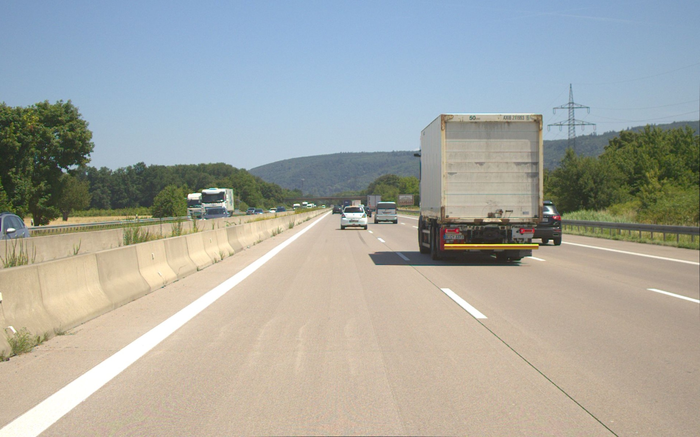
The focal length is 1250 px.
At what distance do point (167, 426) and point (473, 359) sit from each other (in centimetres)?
461

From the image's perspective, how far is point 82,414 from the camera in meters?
9.09

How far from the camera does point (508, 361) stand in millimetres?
12272

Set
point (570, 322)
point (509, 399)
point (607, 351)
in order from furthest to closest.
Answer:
1. point (570, 322)
2. point (607, 351)
3. point (509, 399)

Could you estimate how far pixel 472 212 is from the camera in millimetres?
30106

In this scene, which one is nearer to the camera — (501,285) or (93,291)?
(93,291)

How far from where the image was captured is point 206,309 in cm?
1826

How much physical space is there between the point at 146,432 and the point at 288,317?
8.48 meters

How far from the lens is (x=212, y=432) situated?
835 centimetres

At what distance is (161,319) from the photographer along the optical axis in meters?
16.6

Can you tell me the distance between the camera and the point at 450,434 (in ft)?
27.4

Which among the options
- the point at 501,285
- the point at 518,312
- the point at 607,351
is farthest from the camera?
the point at 501,285

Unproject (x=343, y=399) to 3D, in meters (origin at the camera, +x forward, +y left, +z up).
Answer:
(9.81, 0.03, -1.45)

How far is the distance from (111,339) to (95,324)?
182 centimetres

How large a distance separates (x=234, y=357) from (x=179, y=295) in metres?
8.62

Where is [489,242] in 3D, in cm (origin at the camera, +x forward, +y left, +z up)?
(3223, -365, -73)

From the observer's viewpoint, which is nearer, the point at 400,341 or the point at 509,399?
the point at 509,399

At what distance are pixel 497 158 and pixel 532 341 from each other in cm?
1635

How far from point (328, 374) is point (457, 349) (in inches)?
98.7

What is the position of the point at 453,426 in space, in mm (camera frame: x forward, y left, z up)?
(8669, -733, -1470)

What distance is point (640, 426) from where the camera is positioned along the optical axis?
28.5 ft

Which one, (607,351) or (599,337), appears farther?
(599,337)

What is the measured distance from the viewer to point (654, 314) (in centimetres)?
1762
